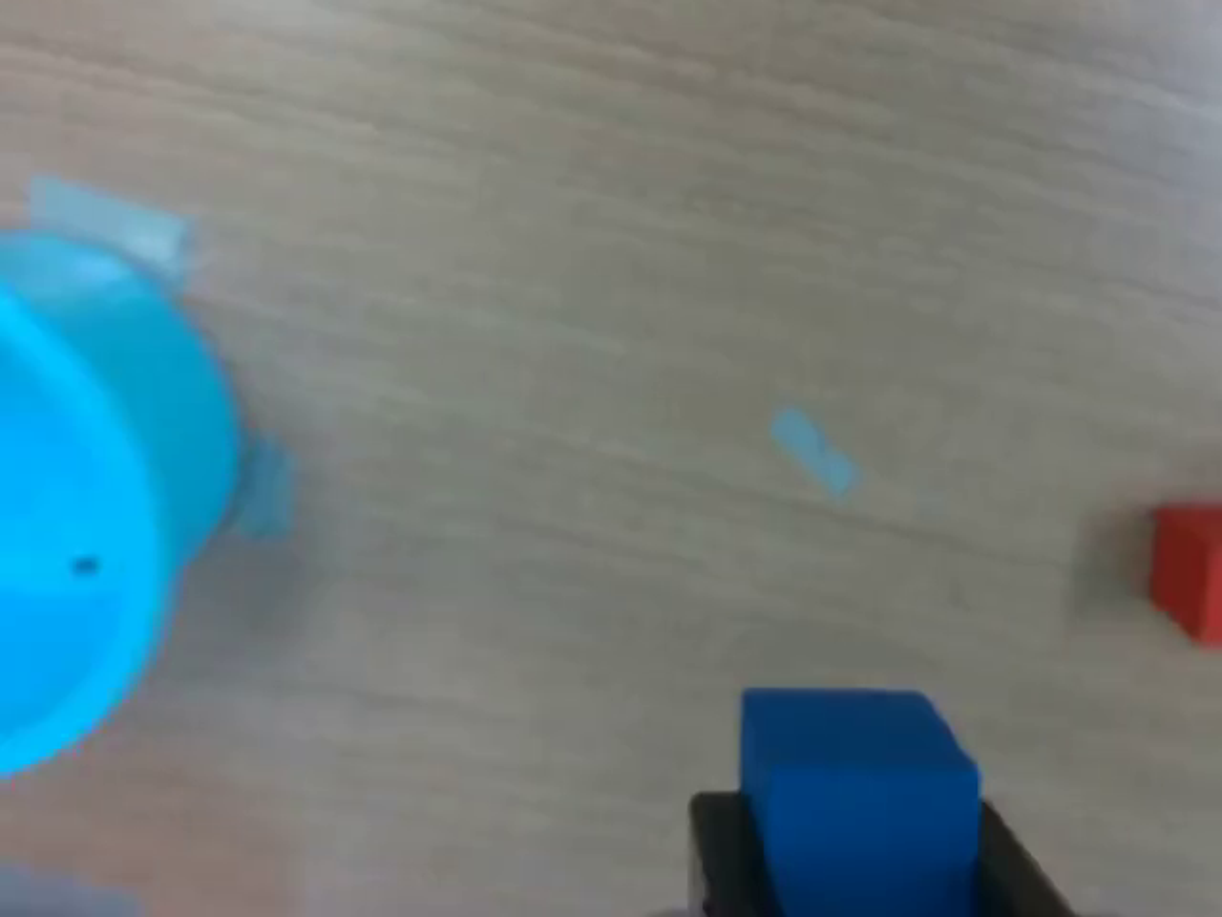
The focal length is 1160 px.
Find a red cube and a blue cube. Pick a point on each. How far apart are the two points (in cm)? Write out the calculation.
Red cube: at (1186, 577), depth ≈ 25.9 cm
Blue cube: at (898, 835), depth ≈ 13.6 cm
Gap across the image ≈ 9.5 cm
Depth gap = 25.9 − 13.6 = 12.3 cm
Total distance = √(gap across the image² + depth gap²) = √(9.5² + 12.3²) = 15.5 cm
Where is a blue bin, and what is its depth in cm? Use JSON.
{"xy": [121, 434], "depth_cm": 19.1}
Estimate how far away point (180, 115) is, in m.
0.242
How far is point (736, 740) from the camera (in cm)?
28.9
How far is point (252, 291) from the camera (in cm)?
25.4
